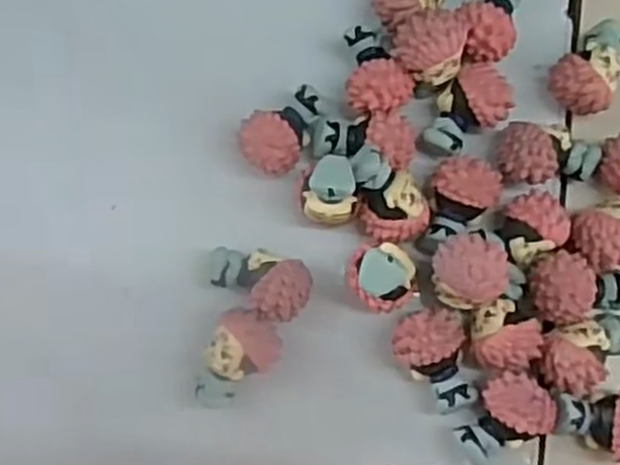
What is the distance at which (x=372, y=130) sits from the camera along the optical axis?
23.4cm

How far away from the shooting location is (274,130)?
23.2cm

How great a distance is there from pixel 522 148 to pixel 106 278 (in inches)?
5.07

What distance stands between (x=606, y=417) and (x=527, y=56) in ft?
0.366

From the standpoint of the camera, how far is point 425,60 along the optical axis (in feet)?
0.751

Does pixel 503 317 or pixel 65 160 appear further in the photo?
pixel 65 160

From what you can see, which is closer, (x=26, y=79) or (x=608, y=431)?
(x=608, y=431)

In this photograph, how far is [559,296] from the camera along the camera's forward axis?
22.7cm

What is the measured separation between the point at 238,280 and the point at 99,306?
0.145 ft

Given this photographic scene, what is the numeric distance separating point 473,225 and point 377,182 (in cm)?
3.5

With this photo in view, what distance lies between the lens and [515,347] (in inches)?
8.77

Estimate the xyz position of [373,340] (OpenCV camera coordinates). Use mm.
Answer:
(19, 32, 242)

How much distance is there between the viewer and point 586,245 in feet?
0.764

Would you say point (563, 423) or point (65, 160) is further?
point (65, 160)

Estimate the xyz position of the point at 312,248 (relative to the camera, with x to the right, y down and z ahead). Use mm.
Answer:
(1, 5, 243)

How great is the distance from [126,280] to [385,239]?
7.9 cm

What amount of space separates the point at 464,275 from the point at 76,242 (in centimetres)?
11.7

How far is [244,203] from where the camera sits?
9.64 inches

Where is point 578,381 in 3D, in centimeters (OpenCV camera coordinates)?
(7.3, 4.1, 22.4)

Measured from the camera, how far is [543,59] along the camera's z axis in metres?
0.254

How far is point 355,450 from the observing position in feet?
0.781
